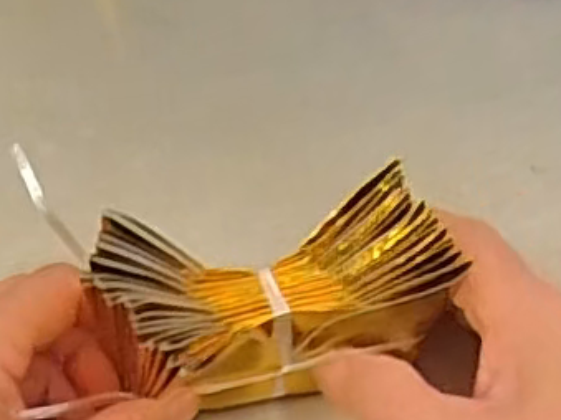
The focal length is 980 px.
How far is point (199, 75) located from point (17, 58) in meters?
0.082

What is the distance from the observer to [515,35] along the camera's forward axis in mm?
454

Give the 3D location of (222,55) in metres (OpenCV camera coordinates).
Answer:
(-0.026, -0.070, 0.447)

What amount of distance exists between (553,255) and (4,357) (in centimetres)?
22.1

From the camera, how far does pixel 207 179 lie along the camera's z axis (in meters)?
0.417

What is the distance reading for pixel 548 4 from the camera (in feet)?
1.535

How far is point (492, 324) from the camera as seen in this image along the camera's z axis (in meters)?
0.301

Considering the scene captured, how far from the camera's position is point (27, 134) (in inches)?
16.36

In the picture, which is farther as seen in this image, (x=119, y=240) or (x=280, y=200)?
(x=280, y=200)

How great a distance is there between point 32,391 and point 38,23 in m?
0.198

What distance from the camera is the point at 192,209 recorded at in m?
0.408

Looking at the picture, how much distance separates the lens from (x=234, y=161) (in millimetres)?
422

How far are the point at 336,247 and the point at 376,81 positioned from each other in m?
0.135

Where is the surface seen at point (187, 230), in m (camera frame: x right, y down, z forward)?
(-0.038, 0.009, 0.402)

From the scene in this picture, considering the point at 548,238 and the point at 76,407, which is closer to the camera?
the point at 76,407

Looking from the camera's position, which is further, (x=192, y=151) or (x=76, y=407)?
(x=192, y=151)

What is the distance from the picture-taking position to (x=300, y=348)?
0.333 metres

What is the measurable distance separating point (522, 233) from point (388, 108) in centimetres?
8.0

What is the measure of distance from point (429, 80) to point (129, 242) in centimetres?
18.7

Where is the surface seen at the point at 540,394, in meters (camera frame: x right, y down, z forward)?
(0.075, 0.053, 0.283)

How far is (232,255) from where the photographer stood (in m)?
0.397
